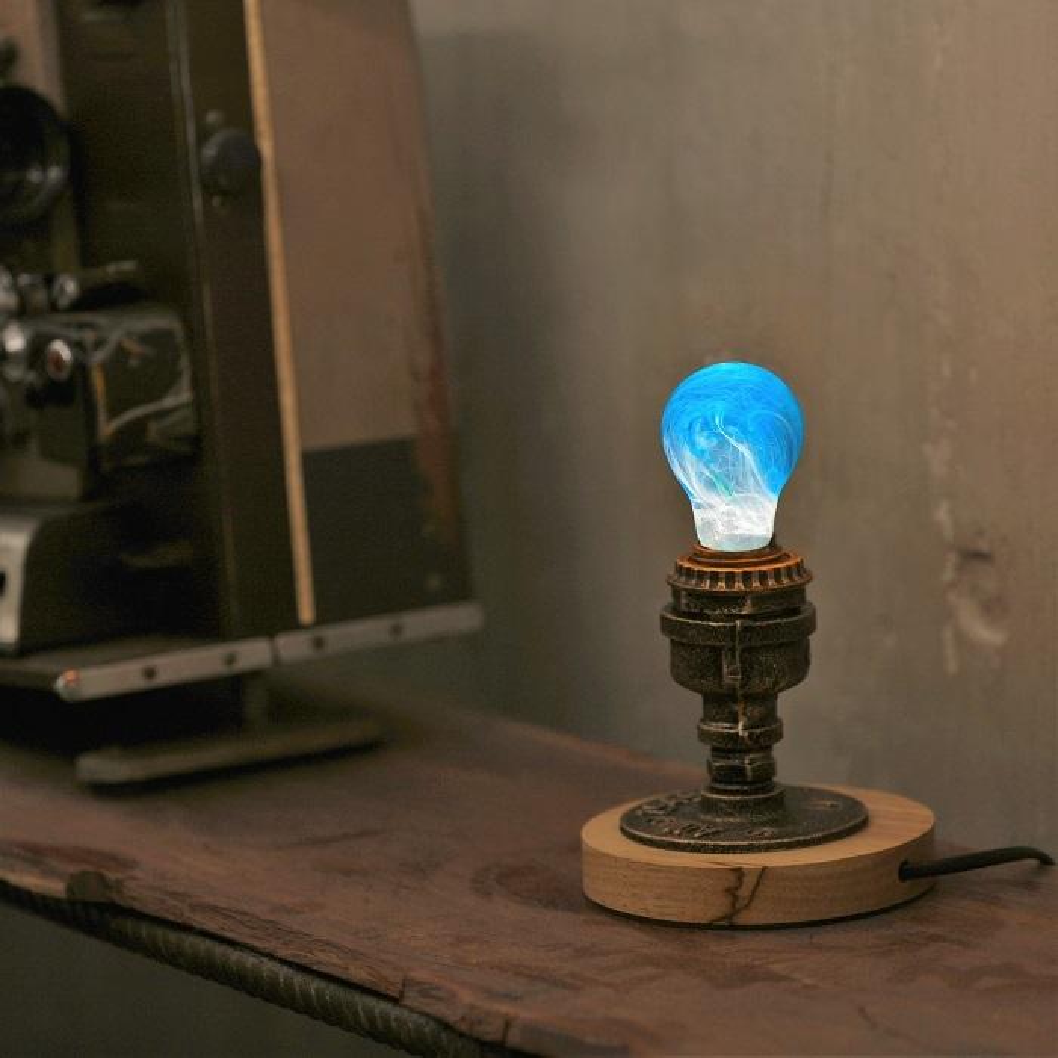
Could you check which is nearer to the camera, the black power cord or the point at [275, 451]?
the black power cord
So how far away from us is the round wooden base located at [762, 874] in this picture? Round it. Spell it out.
one hundred thirty-three centimetres
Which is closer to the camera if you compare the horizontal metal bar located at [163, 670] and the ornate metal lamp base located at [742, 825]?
the ornate metal lamp base
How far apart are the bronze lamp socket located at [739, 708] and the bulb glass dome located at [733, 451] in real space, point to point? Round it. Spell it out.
eleven centimetres
